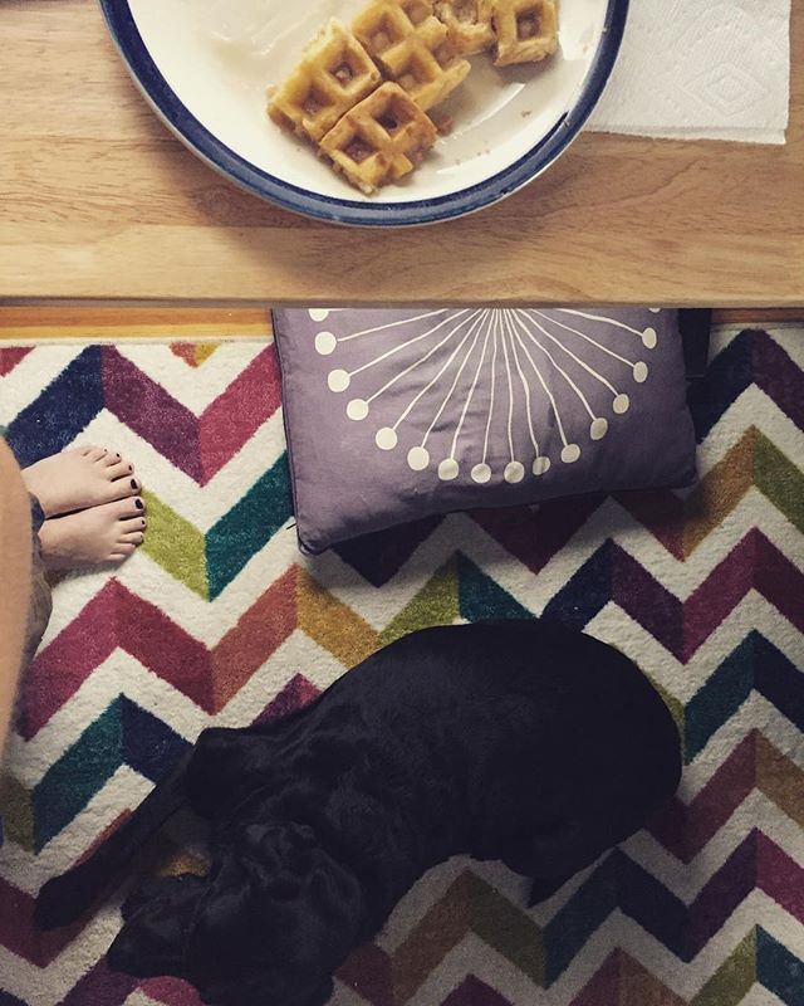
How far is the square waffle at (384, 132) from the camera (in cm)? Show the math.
Edge pixels: (342, 178), (417, 105)
Real span ≈ 6.5 cm
Span in the image = sqrt((417 - 342)^2 + (178 - 105)^2) = 105 px
Focal length ≈ 1020 px
Depth = focal length * real span / span in the image = 1020 * 6.5 / 105 = 63.1 cm
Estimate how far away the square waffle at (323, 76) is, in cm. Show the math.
Edge pixels: (281, 127), (362, 47)
Real span ≈ 7.1 cm
Span in the image = sqrt((362 - 281)^2 + (127 - 47)^2) = 114 px
Depth = focal length * real span / span in the image = 1020 * 7.1 / 114 = 63.5 cm
